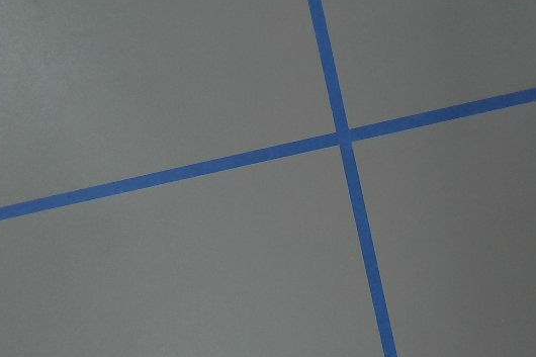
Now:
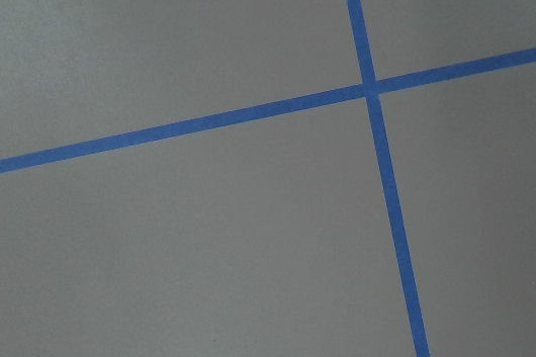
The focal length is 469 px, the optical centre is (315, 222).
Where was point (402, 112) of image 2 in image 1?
[374, 159]
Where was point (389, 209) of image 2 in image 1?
[364, 251]
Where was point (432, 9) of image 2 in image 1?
[401, 60]
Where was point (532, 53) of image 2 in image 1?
[498, 100]
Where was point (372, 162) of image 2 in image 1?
[347, 206]
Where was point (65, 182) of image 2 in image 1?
[55, 229]
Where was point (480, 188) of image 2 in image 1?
[451, 230]
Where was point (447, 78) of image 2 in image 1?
[417, 125]
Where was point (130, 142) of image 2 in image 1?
[117, 190]
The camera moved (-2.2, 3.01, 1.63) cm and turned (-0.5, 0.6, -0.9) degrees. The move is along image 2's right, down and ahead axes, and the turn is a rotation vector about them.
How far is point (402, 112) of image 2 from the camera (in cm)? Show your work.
Same point in image 1: (374, 159)
Lens distortion: small
Corrected for the turn = (374, 159) rotated by (0.5, -0.6, 0.9) degrees = (370, 156)
Disparity in y = 156 − 112 = 44 px
Pixels from centre = 156 − 222 = -66 px
Depth = (focal length × move down − pixels from centre × move ahead) ÷ disparity = (469 × 3.01 − (-66) × 1.63) ÷ 44 = (1411.69 − (-107.58)) ÷ 44 = 1519.27 ÷ 44 = 34.5 cm
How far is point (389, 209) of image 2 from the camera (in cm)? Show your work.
Same point in image 1: (364, 251)
Lens distortion: small
Corrected for the turn = (364, 251) rotated by (0.5, -0.6, 0.9) degrees = (359, 248)
Disparity in y = 248 − 209 = 39 px
Pixels from centre = 248 − 222 = 26 px
Depth = (focal length × move down − pixels from centre × move ahead) ÷ disparity = (469 × 3.01 − 26 × 1.63) ÷ 39 = (1411.69 − 42.38) ÷ 39 = 1369.31 ÷ 39 = 35.1 cm
